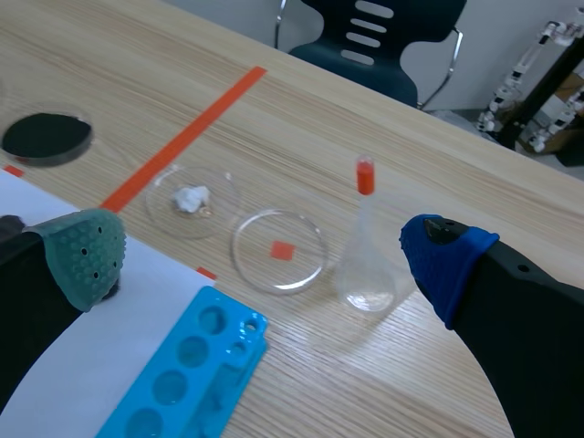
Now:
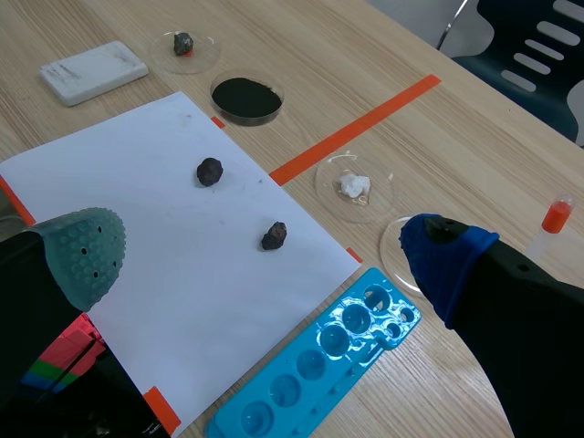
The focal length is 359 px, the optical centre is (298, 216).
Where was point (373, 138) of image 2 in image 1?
[206, 143]
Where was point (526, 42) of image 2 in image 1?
[351, 21]
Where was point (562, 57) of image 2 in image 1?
[385, 30]
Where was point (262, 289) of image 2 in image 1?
[103, 348]
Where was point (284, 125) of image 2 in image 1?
[100, 154]
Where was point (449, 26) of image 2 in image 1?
[279, 18]
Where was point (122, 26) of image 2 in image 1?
out of view
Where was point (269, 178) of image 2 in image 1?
hidden
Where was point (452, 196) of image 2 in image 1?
[299, 181]
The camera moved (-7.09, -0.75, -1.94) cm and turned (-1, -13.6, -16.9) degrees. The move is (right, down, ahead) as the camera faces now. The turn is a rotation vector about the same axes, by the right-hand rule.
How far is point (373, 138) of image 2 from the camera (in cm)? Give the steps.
Same point in image 1: (206, 143)
Lens distortion: small
Corrected for the turn = (206, 143) rotated by (1, 13.6, 16.9) degrees = (317, 128)
Parallax in x = 317 - 373 = -56 px
Pixels from centre = 317 - 298 = 19 px
Depth = (focal length * move right - pixels from centre * move ahead) / parallax = (359 * (-7.09) - 19 * (-1.94)) / (-56) = (-2545.31 - (-36.86)) / (-56) = -2508.45 / (-56) = 44.8 cm
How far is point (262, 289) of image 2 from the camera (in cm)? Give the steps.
Same point in image 1: (103, 348)
Lens distortion: small
Corrected for the turn = (103, 348) rotated by (1, 13.6, 16.9) degrees = (177, 284)
Parallax in x = 177 - 262 = -85 px
Pixels from centre = 177 - 298 = -121 px
Depth = (focal length * move right - pixels from centre * move ahead) / parallax = (359 * (-7.09) - (-121) * (-1.94)) / (-85) = (-2545.31 - 234.74) / (-85) = -2780.05 / (-85) = 32.7 cm
